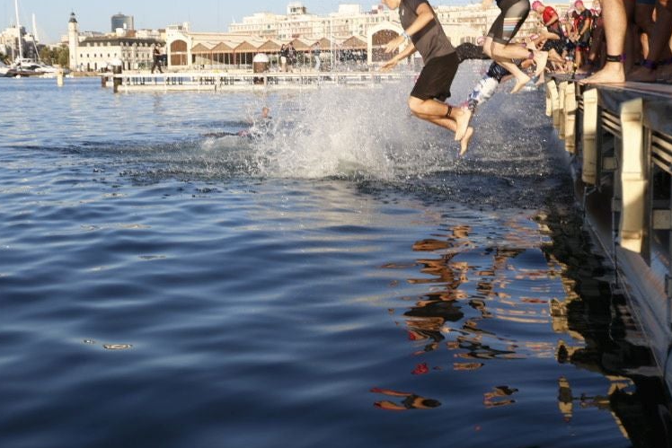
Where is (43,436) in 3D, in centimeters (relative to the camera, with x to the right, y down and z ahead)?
(-114, 83, 391)

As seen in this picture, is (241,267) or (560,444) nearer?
(560,444)

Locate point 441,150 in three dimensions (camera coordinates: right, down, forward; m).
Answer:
(1.65, -1.16, 15.74)

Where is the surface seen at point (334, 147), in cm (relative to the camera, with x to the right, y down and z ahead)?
(-2, -120, 1571)

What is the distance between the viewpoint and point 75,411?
13.8 ft

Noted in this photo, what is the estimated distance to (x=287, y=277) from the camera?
6.91 m

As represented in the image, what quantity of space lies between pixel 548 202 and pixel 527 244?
8.36 feet

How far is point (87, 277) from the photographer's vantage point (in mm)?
6960

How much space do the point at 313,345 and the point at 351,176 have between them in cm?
790

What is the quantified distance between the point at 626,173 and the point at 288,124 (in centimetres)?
1850

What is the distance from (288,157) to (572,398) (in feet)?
37.6

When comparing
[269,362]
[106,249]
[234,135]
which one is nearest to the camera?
[269,362]

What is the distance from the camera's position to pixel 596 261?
7443mm

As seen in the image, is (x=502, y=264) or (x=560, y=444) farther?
(x=502, y=264)

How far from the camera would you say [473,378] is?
15.2ft

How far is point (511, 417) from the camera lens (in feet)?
13.5

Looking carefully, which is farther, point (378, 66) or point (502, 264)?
point (378, 66)

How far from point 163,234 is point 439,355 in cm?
431

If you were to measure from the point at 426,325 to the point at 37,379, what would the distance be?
83.1 inches

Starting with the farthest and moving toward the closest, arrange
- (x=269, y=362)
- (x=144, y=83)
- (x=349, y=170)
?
(x=144, y=83) → (x=349, y=170) → (x=269, y=362)

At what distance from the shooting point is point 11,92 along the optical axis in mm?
68402

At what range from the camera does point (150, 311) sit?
19.7 feet

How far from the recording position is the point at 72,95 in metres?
58.7
